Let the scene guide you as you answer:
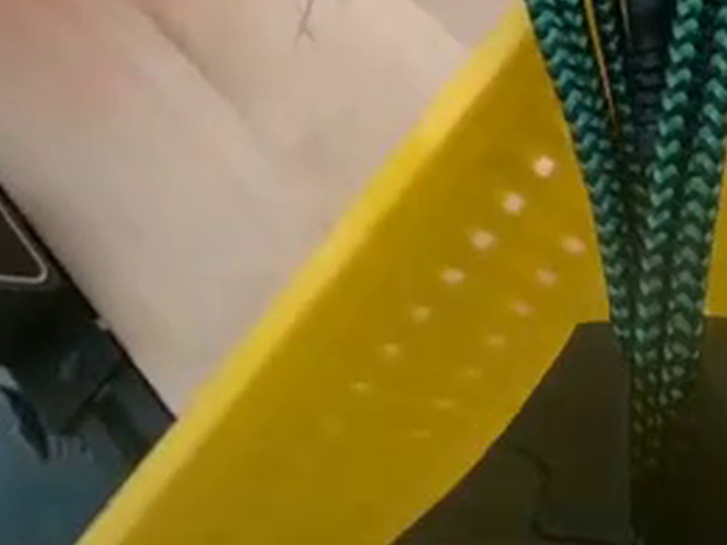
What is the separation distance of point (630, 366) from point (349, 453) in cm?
6.5

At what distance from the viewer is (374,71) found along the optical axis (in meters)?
0.20

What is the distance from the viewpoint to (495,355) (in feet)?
0.50

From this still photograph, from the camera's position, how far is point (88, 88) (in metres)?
0.24

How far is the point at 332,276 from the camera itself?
0.385 feet

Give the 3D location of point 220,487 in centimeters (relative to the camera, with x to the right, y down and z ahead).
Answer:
(-1.8, 2.8, 13.1)

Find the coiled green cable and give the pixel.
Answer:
(632, 29)

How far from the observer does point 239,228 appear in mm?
216

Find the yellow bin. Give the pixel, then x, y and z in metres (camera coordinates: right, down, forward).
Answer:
[369, 301], at (0.001, 0.004, 0.124)

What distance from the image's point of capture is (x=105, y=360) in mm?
222

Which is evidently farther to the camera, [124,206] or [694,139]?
[124,206]

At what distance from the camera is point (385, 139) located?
0.20 m

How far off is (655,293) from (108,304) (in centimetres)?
16.5

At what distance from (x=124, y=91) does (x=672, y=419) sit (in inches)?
7.30

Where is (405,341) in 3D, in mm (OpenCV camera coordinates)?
(7, 10, 135)

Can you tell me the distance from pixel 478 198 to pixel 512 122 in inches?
0.47

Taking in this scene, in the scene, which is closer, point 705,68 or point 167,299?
point 705,68

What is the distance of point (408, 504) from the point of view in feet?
0.55

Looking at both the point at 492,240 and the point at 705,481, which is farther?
the point at 492,240
